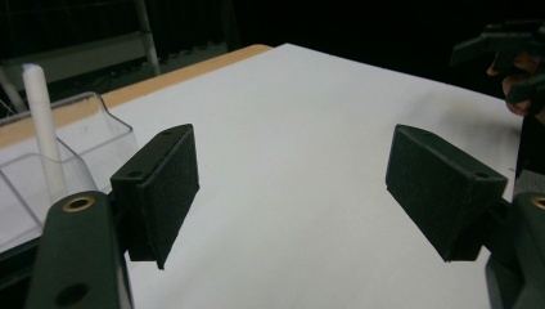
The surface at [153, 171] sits 8 centimetres from the camera.
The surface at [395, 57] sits 85 centimetres from the camera.
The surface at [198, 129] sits 39 centimetres from the camera.
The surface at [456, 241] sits 8 centimetres from the camera.
